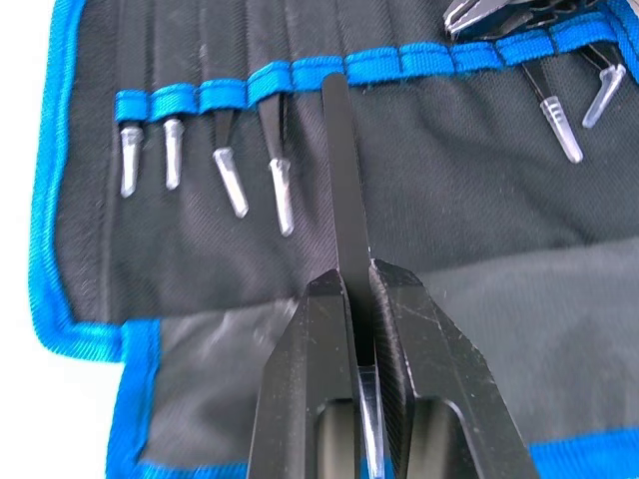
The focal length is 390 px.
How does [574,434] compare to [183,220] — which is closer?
[574,434]

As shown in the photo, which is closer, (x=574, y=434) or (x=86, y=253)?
(x=574, y=434)

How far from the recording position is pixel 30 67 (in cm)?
14.4

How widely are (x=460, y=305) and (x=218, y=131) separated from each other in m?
0.096

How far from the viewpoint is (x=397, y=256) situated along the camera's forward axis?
11.4 centimetres

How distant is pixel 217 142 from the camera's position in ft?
0.437

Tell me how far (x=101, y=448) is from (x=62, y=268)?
2.13 inches

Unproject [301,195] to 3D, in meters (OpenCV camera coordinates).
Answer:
(-0.006, -0.013, 0.125)

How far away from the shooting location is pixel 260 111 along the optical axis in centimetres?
13.5

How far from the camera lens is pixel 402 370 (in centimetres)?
6.2

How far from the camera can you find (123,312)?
116 mm

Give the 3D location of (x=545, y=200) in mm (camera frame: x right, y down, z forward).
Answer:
(68, -11, 116)

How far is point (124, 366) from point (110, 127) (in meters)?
0.086

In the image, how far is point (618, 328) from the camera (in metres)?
0.102

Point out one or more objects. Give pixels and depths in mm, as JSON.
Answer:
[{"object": "slim black tweezers", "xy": [338, 190], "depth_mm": 113}]

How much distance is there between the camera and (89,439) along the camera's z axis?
101mm

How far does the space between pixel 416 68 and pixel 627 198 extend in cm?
7.7
